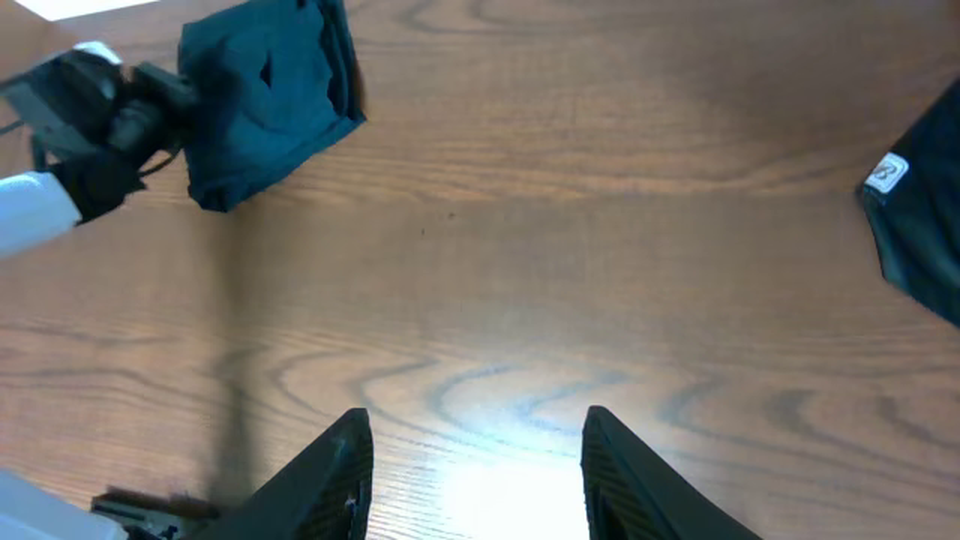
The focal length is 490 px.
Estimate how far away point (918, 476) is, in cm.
38.9
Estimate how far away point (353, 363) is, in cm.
56.0
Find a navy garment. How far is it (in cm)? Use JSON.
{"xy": [267, 60], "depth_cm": 63.9}
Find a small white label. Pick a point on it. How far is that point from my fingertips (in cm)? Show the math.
Where the fingertips would meet: pixel (474, 446), depth ≈ 9.5 cm
Small white label: pixel (891, 170), depth ≈ 42.7 cm
Ahead = object depth - fingertip depth = 42.7 - 9.5 = 33.2 cm
Right of the fingertips ≈ 36.9 cm
Down from the fingertips ≈ -12.1 cm
Distance = sqrt(ahead^2 + right^2 + down^2) = sqrt(33.2^2 + 36.9^2 + (-12.1)^2) = 51.1 cm
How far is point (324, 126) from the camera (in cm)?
61.4
